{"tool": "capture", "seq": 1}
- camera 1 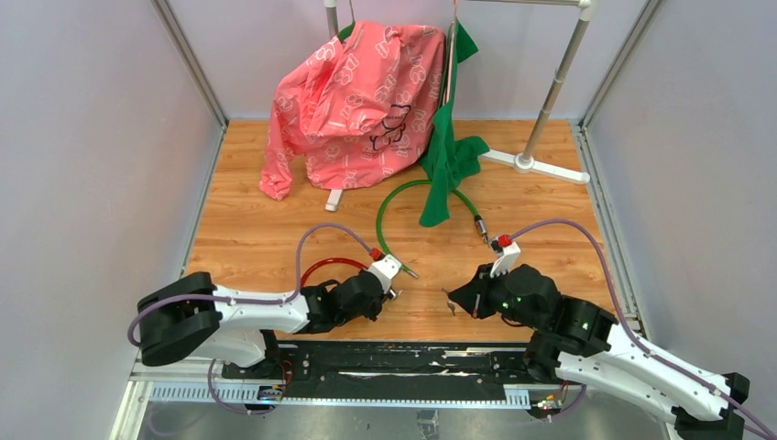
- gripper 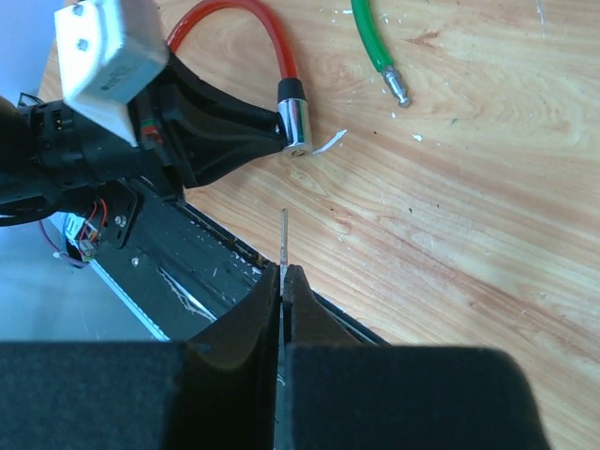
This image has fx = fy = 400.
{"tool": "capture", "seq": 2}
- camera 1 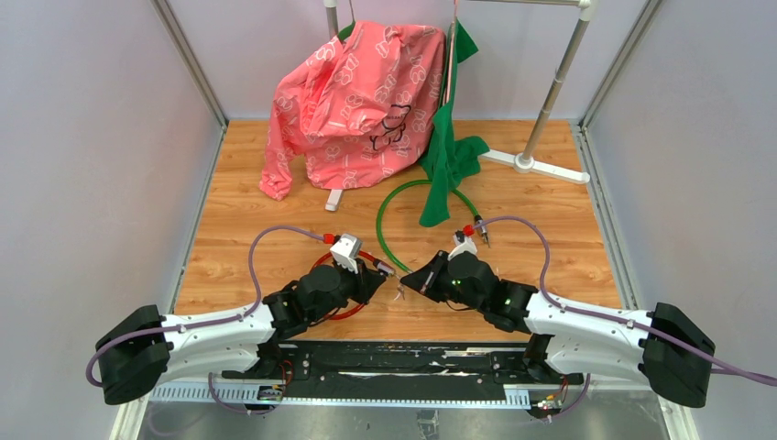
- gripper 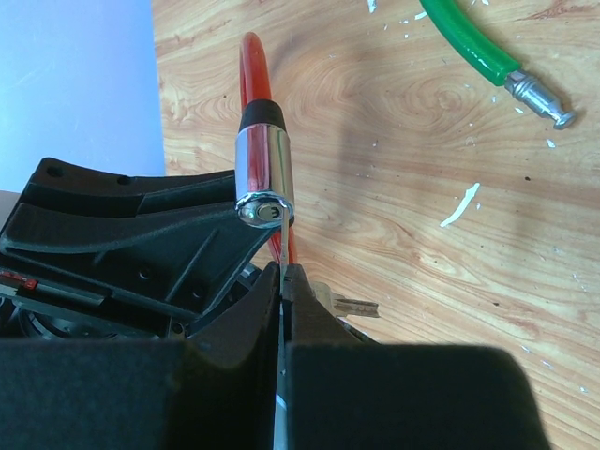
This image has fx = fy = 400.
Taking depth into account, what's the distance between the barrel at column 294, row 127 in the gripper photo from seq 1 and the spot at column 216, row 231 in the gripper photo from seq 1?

Estimated: 13.9 centimeters.

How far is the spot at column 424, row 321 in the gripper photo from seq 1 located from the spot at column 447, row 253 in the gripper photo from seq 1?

Roughly 4.8 centimeters.

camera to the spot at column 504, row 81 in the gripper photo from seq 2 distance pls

The depth is 17.6 centimeters.

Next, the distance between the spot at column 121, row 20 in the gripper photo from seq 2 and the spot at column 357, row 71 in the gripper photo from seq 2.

Looks like 52.3 centimeters.

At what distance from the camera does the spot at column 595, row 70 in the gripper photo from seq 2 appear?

Maybe 15.5 centimeters.

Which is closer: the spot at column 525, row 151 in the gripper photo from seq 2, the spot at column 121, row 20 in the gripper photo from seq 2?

That would be the spot at column 525, row 151 in the gripper photo from seq 2.

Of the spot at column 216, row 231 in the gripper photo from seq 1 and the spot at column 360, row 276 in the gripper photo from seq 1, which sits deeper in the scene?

The spot at column 216, row 231 in the gripper photo from seq 1 is the more distant one.

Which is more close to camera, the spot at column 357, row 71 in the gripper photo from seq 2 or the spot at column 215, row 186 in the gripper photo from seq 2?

The spot at column 215, row 186 in the gripper photo from seq 2 is closer.

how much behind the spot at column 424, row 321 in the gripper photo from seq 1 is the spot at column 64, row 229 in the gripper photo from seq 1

28.3 centimeters more distance.

